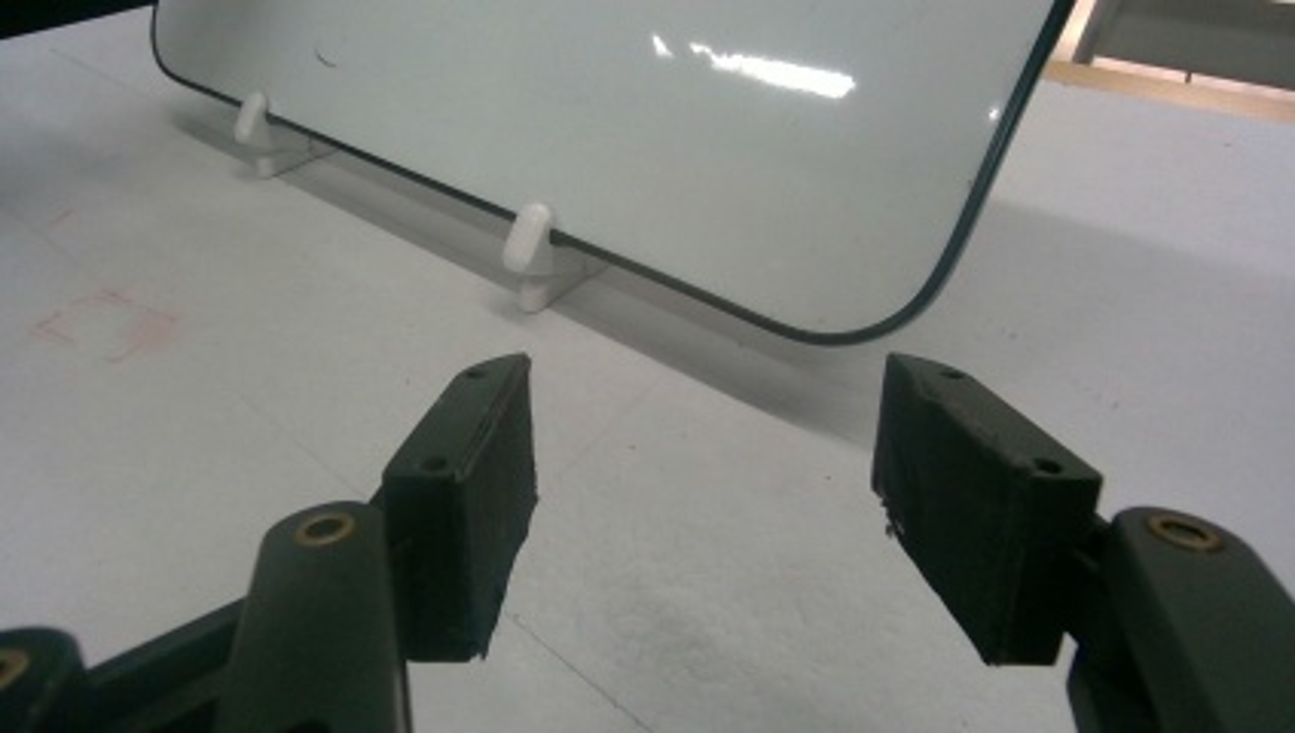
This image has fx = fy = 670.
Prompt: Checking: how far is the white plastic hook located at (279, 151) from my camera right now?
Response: 299mm

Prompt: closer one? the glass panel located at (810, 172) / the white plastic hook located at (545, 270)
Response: the glass panel

